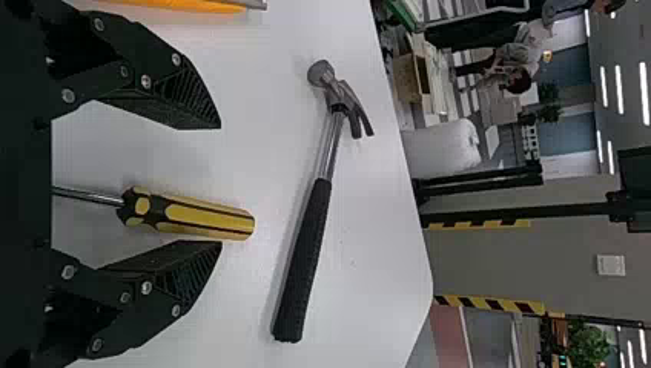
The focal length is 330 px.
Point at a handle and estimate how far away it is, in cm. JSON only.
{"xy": [290, 319], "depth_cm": 24.6}
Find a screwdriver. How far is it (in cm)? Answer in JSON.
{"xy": [180, 215], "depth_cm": 17.8}
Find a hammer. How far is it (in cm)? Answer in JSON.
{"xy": [344, 105], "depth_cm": 33.5}
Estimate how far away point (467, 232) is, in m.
2.322
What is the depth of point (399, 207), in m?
0.478
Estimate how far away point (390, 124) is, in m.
0.482
